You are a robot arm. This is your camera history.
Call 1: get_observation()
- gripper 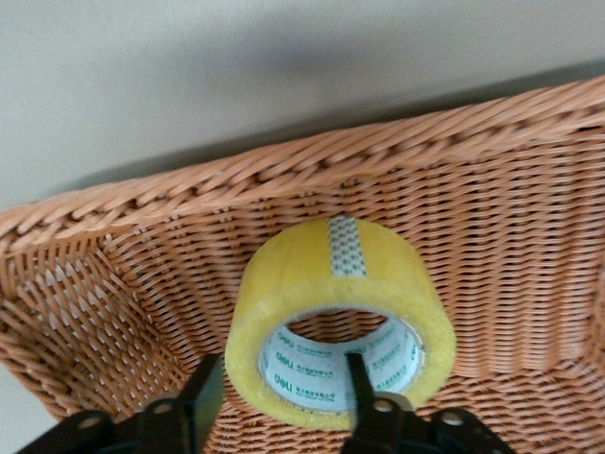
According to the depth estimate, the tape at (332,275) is seventeen centimetres from the camera.
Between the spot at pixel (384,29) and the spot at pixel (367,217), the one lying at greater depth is the spot at pixel (367,217).
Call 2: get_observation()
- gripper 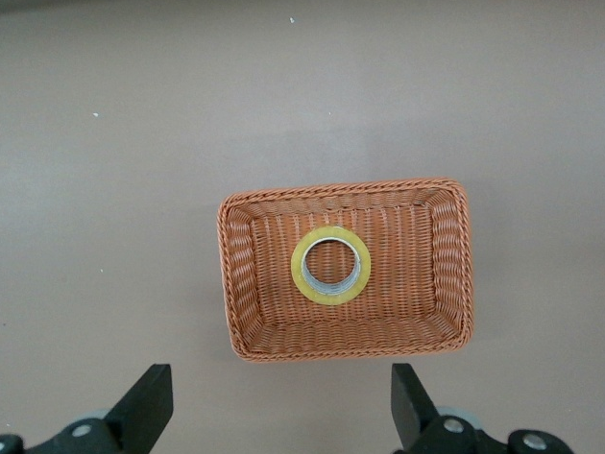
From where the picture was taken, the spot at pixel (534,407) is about fifty-seven centimetres away.
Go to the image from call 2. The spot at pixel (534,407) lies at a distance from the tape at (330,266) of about thirty-nine centimetres.
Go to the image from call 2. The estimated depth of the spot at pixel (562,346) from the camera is fifty-six centimetres.
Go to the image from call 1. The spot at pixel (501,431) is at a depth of twenty-four centimetres.
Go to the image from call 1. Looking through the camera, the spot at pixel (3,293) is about sixteen centimetres away.
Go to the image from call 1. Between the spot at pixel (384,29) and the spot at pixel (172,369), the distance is twenty-four centimetres.
